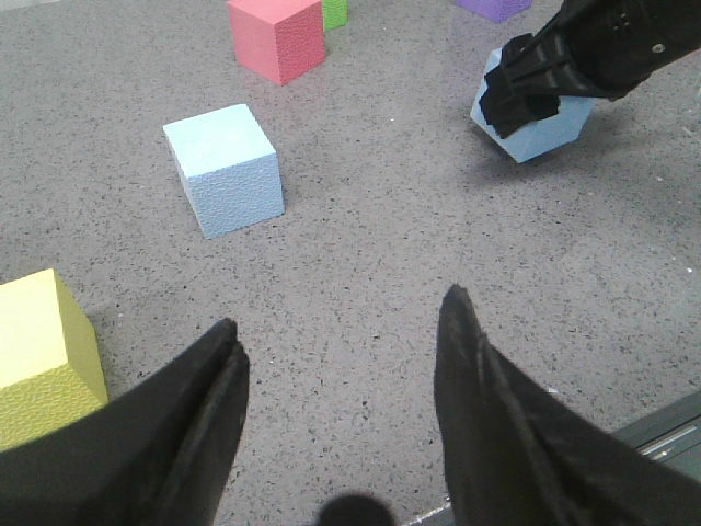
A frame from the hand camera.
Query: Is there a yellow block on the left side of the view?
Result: Yes, a yellow block sits at the left edge.
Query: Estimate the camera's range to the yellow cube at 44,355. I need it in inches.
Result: Maybe 9.8 inches.
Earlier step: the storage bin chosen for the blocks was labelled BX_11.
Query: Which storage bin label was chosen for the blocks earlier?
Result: The chosen storage bin was labelled BX_11.
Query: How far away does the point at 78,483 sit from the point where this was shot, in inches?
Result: It's about 2.4 inches away.
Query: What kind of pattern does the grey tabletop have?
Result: Fine dark speckles
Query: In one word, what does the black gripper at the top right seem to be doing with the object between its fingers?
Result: Grasping
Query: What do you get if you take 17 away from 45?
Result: Taking 17 away from 45 leaves 28.
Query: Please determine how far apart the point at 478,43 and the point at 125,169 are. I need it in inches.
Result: Looks like 14.2 inches.
